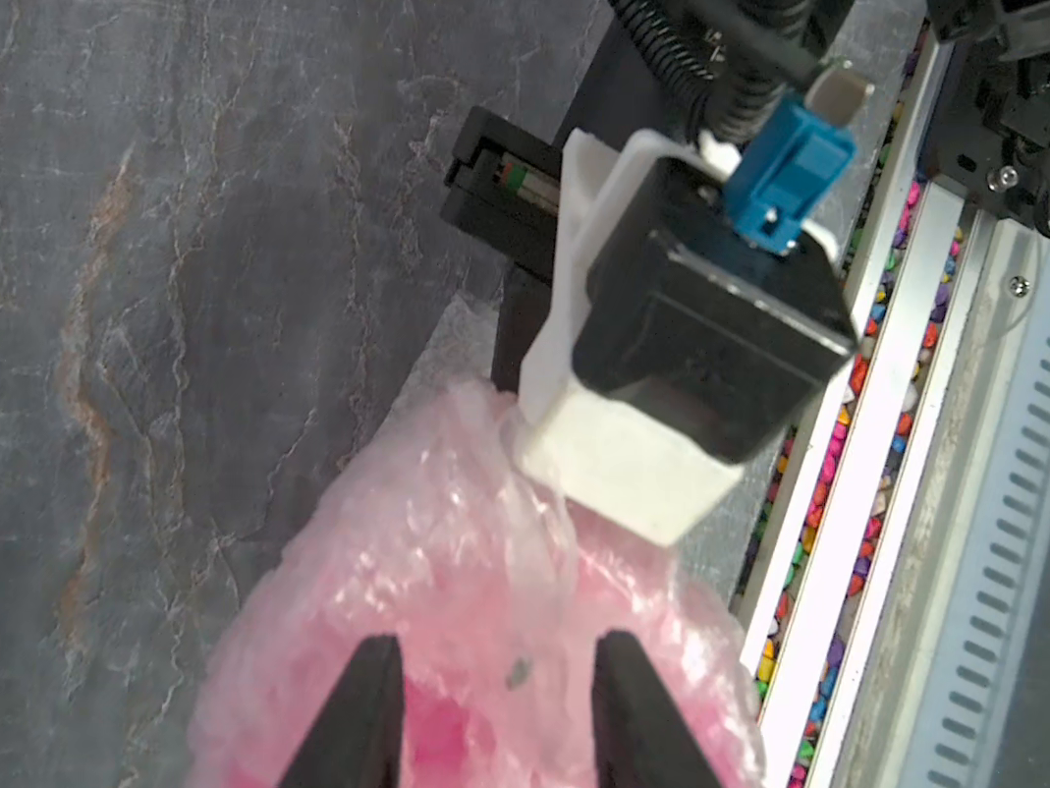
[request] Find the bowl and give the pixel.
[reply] I can't see the bowl here.
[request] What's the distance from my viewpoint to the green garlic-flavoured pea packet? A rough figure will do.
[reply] I can't answer that: there isn't a green garlic-flavoured pea packet in the photo.
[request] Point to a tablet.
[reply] I can't tell, because I don't see any tablet.
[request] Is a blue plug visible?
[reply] yep
